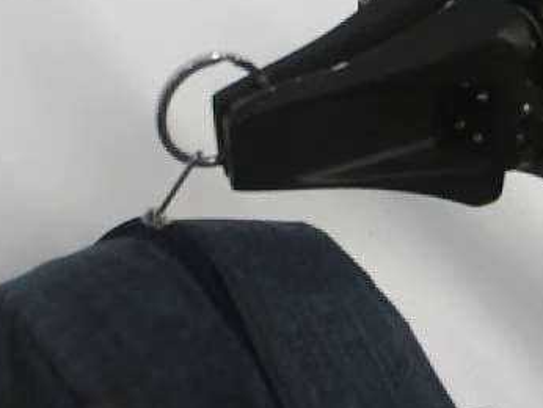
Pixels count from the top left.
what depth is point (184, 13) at 21.9 inches
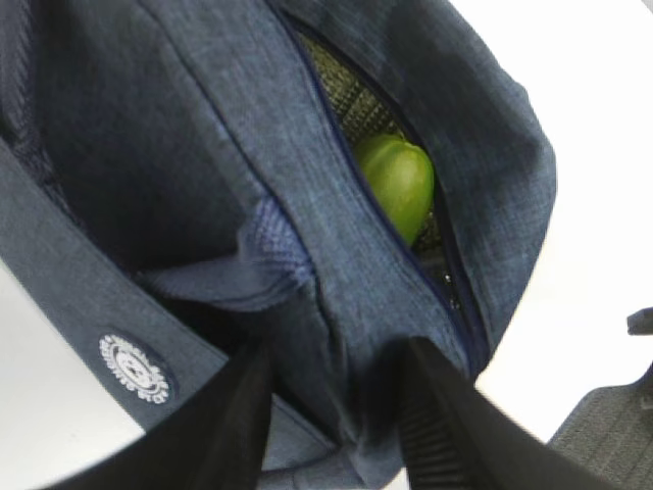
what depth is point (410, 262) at 4.8 inches
